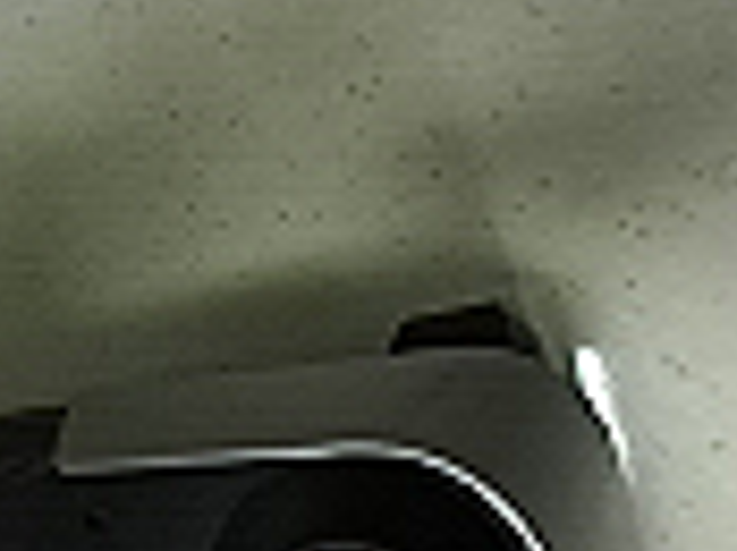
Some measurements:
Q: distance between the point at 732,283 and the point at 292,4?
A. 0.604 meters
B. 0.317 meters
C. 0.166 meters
B

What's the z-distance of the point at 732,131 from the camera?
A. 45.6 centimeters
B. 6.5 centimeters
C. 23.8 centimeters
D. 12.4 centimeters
A

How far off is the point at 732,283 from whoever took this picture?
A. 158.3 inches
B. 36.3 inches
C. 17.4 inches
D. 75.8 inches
C

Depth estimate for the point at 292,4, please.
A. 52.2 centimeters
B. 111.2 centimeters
A

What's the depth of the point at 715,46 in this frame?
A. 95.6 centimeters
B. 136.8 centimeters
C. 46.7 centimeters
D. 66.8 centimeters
C

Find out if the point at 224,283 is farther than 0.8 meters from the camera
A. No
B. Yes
A

